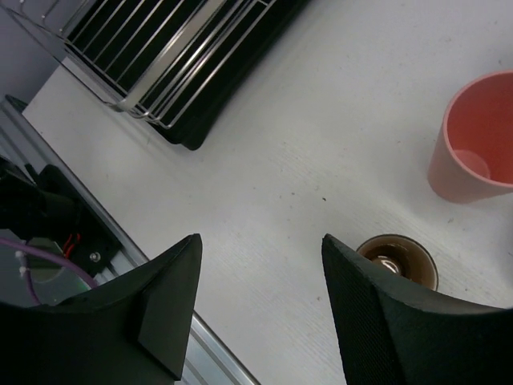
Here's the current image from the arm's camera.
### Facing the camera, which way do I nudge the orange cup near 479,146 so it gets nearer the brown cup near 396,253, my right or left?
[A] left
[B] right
B

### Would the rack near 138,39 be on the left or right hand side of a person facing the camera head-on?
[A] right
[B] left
A

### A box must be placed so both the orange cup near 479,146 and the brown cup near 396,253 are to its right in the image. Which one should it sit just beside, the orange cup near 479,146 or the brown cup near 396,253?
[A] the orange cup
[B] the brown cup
B

